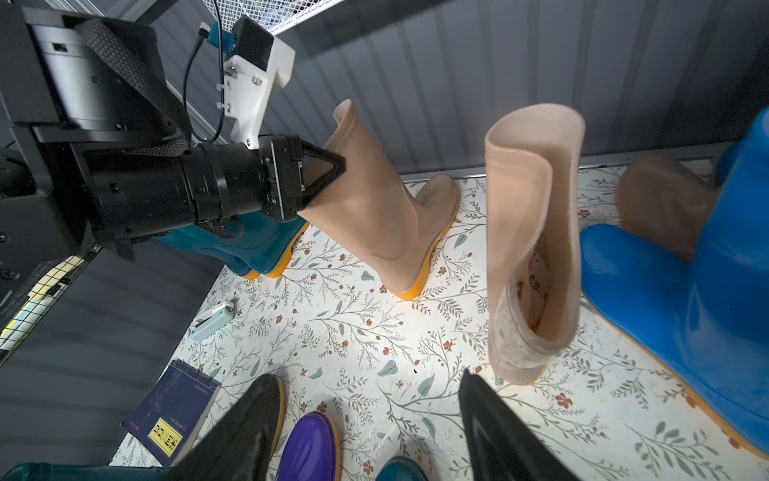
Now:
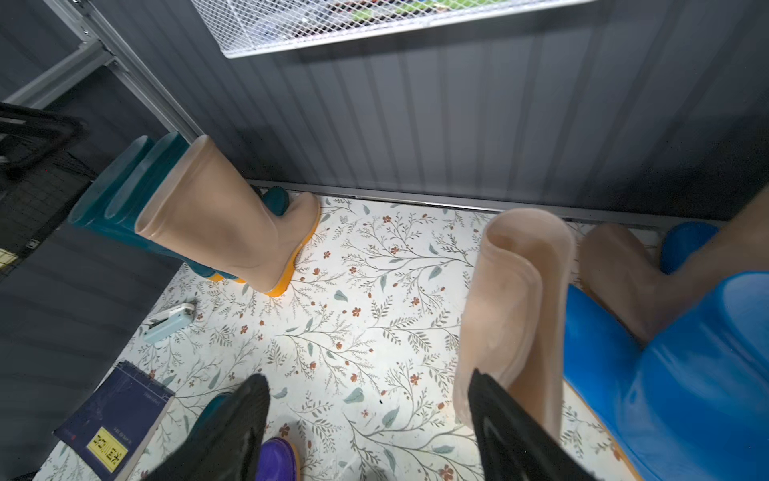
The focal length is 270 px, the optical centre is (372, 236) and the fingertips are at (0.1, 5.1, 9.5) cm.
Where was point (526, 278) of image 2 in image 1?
[533, 174]
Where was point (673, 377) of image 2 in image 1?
[728, 258]
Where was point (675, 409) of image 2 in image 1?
[740, 304]
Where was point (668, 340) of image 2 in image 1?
[719, 226]
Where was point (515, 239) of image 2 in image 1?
[519, 138]
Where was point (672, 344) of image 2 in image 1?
[724, 229]
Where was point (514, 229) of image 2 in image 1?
[518, 129]
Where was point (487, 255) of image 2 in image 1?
[493, 163]
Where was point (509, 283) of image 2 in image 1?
[518, 186]
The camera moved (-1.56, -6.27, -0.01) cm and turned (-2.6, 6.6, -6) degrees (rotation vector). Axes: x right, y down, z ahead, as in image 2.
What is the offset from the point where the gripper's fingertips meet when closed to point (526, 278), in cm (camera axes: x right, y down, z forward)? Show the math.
Match in image 1: (533, 174)
Lens distortion: small, but non-square pixels can throw off triangulation
Depth ≈ 18.7 cm
Right of the camera ≈ 10.7 cm
Down from the camera ≈ 2.7 cm
From the fingertips = (right, down, depth) − fingertips = (10.7, 2.7, 18.7) − (0.1, 5.1, 9.5) = (10.6, -2.4, 9.2) cm
Would closing now pinch that exact spot? no
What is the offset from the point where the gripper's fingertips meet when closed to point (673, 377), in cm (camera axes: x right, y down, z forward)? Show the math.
Match in image 1: (728, 258)
Lens distortion: small, but non-square pixels can throw off triangulation
Depth ≈ 19.0 cm
Right of the camera ≈ 21.3 cm
Down from the camera ≈ 9.3 cm
From the fingertips = (right, down, depth) − fingertips = (21.3, 9.3, 19.0) − (0.1, 5.1, 9.5) = (21.2, 4.2, 9.5) cm
Would closing now pinch that exact spot? no
